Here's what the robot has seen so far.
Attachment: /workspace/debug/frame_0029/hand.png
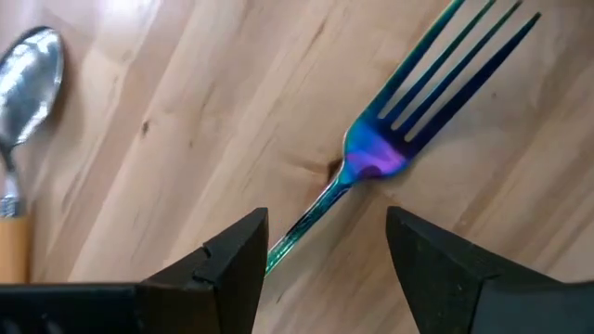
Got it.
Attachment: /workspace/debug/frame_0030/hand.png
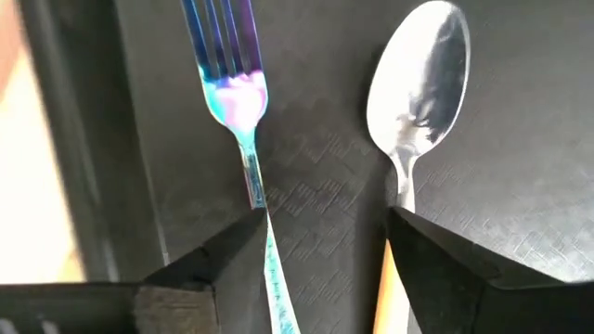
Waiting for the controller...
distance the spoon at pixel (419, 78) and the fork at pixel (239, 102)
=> approx. 75 mm
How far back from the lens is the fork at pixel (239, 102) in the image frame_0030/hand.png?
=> approx. 123 mm
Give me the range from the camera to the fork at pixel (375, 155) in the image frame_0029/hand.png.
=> approx. 106 mm
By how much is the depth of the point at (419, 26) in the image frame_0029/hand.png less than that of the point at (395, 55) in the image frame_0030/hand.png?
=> 22 mm
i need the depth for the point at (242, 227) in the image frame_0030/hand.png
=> approx. 84 mm
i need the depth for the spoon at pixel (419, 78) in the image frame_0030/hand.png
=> approx. 126 mm
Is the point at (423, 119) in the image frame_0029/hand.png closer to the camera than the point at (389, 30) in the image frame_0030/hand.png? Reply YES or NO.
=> YES
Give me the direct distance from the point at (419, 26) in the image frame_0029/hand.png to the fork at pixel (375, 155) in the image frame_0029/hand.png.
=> approx. 46 mm
